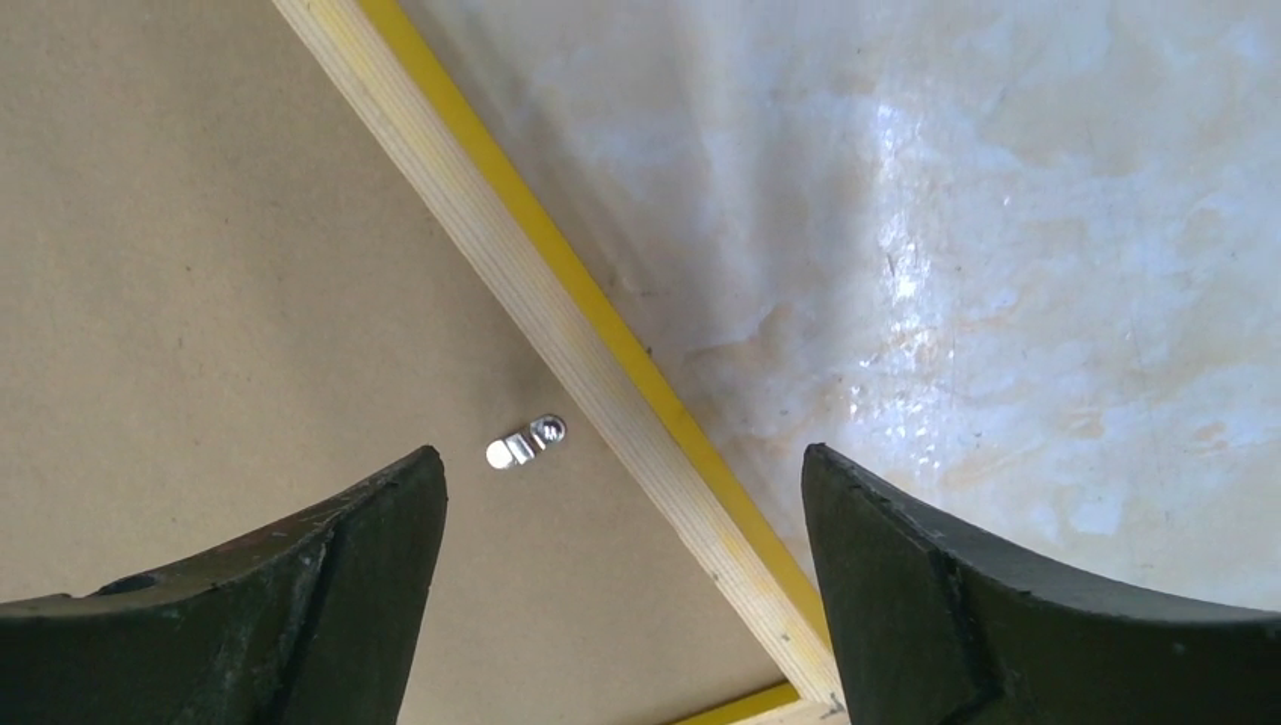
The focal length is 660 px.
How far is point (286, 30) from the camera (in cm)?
14.4
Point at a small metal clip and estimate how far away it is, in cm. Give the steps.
Position in the image: (518, 446)
Edges: (490, 462), (563, 424)
Size in the image = sqrt((563 - 490)^2 + (462 - 424)^2) = 82 px
Real size: about 2.3 cm
Depth = focal length * real size / size in the image = 660 * 2.3 / 82 = 18.5 cm
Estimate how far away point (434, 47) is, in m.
0.145
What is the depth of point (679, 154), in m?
0.148
